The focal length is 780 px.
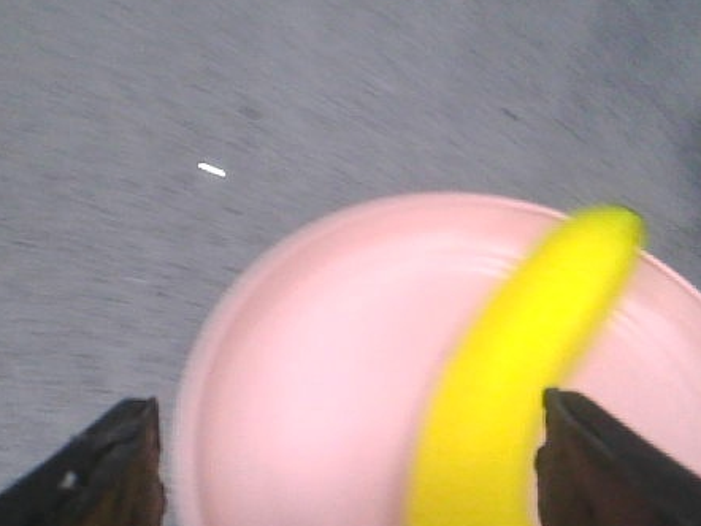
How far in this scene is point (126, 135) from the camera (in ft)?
1.144

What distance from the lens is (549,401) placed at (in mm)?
113

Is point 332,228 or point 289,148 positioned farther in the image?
point 289,148

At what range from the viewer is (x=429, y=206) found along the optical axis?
302mm

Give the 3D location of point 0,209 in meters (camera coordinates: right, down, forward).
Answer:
(-0.140, -0.021, 0.315)

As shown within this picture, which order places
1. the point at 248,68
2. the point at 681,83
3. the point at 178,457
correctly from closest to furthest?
1. the point at 178,457
2. the point at 248,68
3. the point at 681,83

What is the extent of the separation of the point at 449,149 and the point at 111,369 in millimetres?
183

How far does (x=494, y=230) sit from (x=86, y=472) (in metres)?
0.234

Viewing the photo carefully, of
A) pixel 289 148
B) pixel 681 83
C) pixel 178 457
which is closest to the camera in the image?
pixel 178 457

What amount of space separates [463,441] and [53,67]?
0.888ft

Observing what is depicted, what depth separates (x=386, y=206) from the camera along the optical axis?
0.299 meters

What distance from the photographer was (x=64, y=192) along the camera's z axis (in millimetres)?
324

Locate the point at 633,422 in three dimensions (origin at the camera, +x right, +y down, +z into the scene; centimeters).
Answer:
(10.0, 5.6, 27.8)

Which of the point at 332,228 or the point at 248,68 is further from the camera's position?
the point at 248,68

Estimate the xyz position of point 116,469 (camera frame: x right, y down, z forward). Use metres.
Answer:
(-0.027, 0.024, 0.092)

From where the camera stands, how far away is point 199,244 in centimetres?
31.4

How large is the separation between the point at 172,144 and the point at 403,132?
0.107 meters

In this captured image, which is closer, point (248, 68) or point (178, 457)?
point (178, 457)

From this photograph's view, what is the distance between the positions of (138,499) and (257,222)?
23.0 centimetres

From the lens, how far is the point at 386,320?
288mm

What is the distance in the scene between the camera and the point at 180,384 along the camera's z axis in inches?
10.80

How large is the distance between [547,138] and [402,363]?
0.156 meters

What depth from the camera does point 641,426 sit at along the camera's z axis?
0.908 feet
